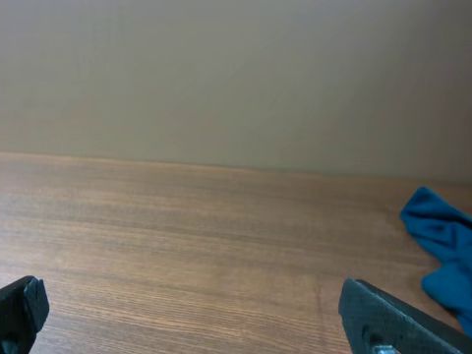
Operator: Is the blue knit leftward or rightward of the gripper?
Robot: right
Operator: How far in front of the tool tip does the blue knit sit along the approach axis, ignoring sideways offset? Use m.
Robot: around 0.247 m
